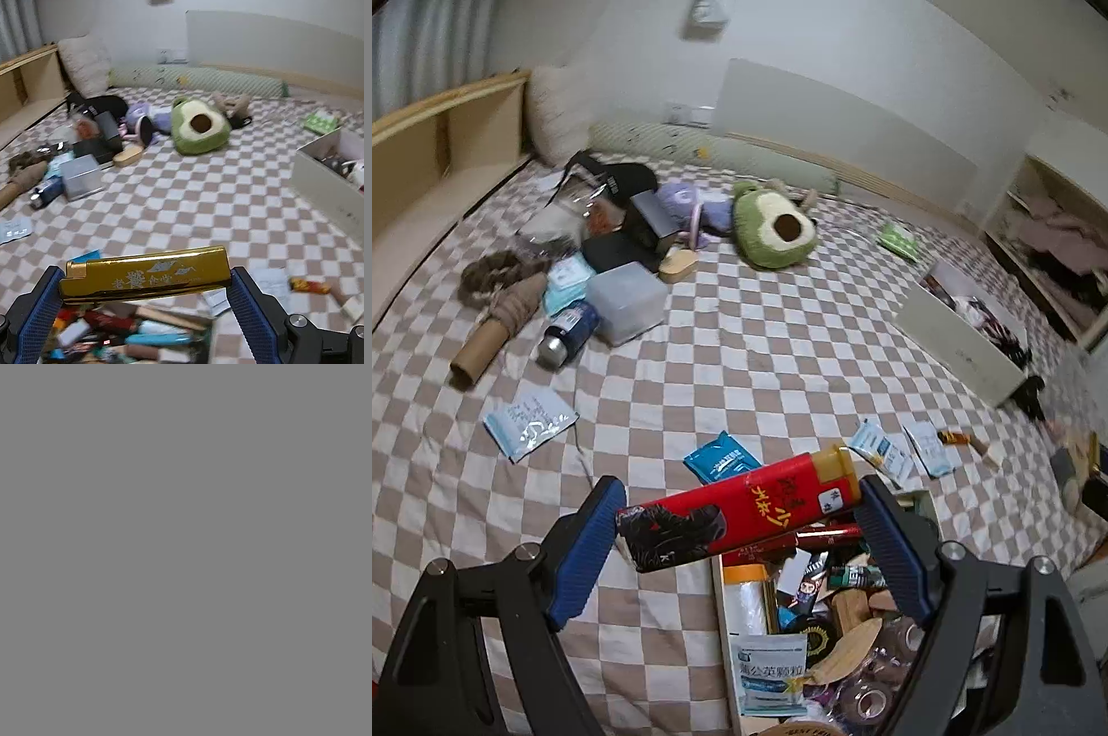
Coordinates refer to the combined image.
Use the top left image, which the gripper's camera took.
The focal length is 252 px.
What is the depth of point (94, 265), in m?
0.108
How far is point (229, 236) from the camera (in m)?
0.479
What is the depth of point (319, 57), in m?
0.901
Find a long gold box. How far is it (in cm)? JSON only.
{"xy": [145, 276], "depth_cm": 10.6}
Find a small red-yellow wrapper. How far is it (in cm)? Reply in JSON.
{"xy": [310, 285], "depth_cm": 35.5}
